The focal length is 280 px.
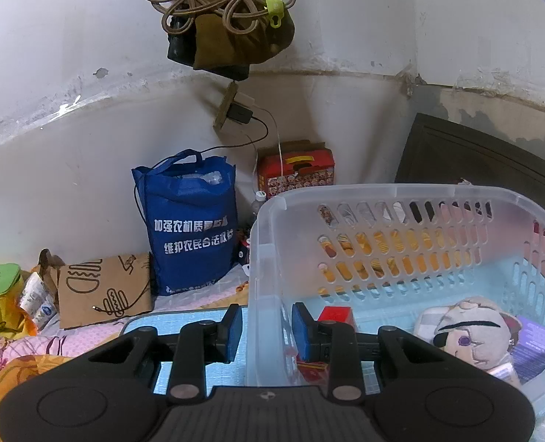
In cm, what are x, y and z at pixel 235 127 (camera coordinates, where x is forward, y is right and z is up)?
(75.2, -10.3, 27.1)

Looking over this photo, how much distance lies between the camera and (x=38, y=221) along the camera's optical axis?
57.0 cm

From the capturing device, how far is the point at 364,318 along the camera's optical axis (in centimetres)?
22.3

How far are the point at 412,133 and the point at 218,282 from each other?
3.193ft

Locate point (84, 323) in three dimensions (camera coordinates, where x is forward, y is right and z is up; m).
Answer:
(0.573, -0.511, -0.264)

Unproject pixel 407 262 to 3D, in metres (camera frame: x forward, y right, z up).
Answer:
(0.236, 0.128, -0.037)

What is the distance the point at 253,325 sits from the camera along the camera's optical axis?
10.4cm

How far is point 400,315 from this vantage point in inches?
8.73

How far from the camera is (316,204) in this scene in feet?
0.67

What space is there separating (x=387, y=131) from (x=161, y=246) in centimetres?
94.8

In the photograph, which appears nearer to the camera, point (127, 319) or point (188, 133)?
point (127, 319)

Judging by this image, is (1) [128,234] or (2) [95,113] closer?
(2) [95,113]

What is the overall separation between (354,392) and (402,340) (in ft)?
0.10

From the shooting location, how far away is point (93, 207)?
64.7 cm

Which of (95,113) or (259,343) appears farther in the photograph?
(95,113)

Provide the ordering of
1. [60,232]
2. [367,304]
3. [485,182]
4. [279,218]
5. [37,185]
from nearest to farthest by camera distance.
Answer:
[279,218] → [367,304] → [37,185] → [60,232] → [485,182]

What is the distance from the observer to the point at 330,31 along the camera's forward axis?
0.74 m

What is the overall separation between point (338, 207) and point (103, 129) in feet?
2.14

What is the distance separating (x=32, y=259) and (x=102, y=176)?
36.1 centimetres

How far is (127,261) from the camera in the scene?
72.1cm

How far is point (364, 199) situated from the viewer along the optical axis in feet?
0.68

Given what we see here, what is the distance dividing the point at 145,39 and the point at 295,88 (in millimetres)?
468

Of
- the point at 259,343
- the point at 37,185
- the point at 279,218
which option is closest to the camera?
the point at 259,343
